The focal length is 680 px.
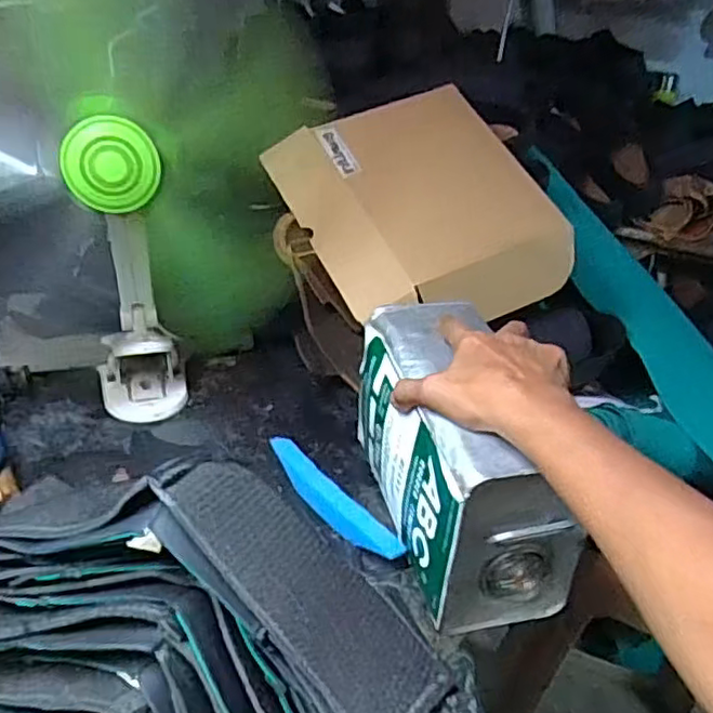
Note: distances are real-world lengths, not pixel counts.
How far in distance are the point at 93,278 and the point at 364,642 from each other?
631mm

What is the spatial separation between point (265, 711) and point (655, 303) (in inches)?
41.40

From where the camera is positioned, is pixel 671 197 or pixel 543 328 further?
pixel 671 197

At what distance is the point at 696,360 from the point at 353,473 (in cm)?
81.3

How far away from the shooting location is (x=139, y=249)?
682 millimetres

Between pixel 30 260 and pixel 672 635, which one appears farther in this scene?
pixel 30 260

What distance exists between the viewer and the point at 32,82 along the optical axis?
0.849m

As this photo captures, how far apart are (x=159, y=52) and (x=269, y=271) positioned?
0.443m

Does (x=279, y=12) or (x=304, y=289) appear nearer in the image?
(x=304, y=289)

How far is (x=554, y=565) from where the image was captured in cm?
51.1

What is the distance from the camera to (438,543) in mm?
479

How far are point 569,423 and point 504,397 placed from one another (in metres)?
0.047

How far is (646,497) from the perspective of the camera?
1.135 feet

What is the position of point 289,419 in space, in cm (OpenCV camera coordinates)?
(-7.2, 6.7, 72.6)

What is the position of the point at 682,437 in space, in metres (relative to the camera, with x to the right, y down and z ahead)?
(0.390, 0.097, 0.804)

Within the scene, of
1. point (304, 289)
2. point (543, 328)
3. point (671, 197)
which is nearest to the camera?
point (304, 289)

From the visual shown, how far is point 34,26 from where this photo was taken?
0.823m

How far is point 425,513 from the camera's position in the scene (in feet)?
1.623

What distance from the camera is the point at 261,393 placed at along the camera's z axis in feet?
2.502

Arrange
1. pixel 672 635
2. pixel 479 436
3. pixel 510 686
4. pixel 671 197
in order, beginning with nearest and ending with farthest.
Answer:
pixel 672 635
pixel 479 436
pixel 510 686
pixel 671 197

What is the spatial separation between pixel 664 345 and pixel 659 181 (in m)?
0.338

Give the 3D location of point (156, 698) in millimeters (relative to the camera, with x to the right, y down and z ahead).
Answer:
(-98, 167, 333)

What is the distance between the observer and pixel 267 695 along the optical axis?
0.334 meters
